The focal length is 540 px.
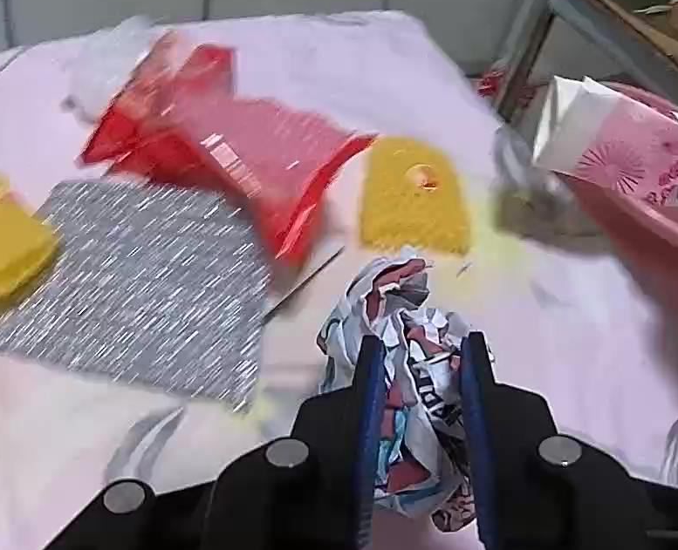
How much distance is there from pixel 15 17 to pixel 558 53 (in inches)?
43.60

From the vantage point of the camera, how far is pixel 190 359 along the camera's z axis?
21.1 cm

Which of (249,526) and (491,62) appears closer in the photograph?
(249,526)

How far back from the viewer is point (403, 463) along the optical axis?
0.398 feet

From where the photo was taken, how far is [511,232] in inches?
12.03

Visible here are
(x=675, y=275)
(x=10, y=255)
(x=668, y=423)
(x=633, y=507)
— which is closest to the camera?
(x=633, y=507)

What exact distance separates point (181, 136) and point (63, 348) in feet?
0.335

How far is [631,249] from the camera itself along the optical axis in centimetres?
35.2

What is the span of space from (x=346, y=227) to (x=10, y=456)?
7.93 inches

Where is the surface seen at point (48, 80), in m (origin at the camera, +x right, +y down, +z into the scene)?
(-0.203, -0.123, 0.312)

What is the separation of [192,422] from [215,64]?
0.673 feet

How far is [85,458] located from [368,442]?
0.504ft

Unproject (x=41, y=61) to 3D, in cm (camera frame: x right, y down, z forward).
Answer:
(-21.8, -14.2, 31.9)

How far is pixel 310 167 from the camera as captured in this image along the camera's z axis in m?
0.211

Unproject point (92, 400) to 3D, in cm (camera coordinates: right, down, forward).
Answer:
(-10.3, 5.3, 20.3)

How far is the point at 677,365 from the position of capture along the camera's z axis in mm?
253

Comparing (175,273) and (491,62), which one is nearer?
(175,273)

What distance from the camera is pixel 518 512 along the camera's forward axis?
0.068m

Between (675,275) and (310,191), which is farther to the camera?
(675,275)

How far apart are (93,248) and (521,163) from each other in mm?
264

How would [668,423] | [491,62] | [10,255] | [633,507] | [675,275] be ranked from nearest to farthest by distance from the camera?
[633,507], [10,255], [668,423], [675,275], [491,62]

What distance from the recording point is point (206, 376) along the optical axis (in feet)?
0.690

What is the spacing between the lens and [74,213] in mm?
222
